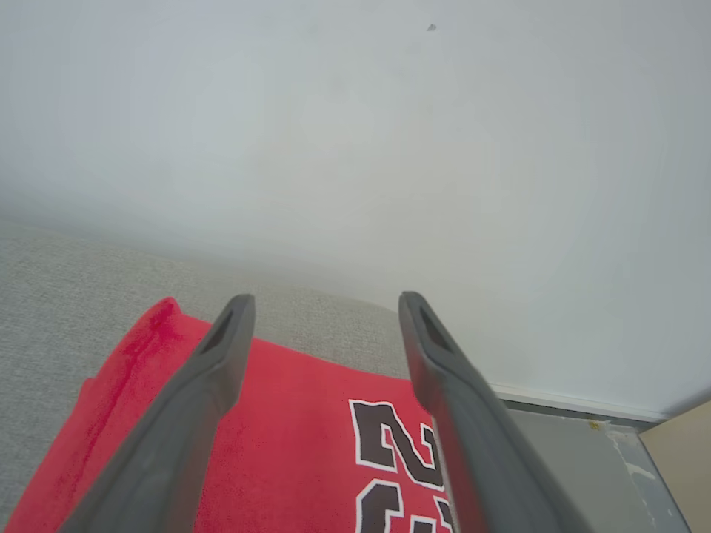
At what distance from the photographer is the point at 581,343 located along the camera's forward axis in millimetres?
557

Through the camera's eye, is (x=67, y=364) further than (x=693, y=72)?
No

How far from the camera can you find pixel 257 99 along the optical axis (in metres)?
0.324

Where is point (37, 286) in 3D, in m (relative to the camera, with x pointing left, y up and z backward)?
(0.214, -0.013, -0.228)

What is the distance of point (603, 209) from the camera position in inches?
16.14

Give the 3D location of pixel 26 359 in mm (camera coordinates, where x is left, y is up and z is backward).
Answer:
(187, -52, -188)

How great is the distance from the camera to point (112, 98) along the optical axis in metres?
0.316

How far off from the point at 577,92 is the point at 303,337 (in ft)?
1.055

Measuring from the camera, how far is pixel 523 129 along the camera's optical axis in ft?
1.158

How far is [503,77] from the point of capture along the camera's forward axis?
325 millimetres

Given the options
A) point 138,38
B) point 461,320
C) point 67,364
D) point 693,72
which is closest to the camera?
point 67,364

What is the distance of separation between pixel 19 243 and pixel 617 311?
0.674 metres

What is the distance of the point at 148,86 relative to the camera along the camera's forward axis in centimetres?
31.2

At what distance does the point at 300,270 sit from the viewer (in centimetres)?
44.1

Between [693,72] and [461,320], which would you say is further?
[461,320]

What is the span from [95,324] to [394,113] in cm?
29.2

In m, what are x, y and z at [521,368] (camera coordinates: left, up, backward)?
(-0.268, -0.164, -0.581)

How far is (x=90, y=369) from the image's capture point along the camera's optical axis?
197 millimetres

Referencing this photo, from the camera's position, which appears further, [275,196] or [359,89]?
[275,196]

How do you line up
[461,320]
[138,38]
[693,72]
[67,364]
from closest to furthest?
[67,364], [138,38], [693,72], [461,320]

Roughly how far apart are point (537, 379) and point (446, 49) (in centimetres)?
52.6

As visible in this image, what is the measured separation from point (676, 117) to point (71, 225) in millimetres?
627

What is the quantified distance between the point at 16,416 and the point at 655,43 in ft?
1.705
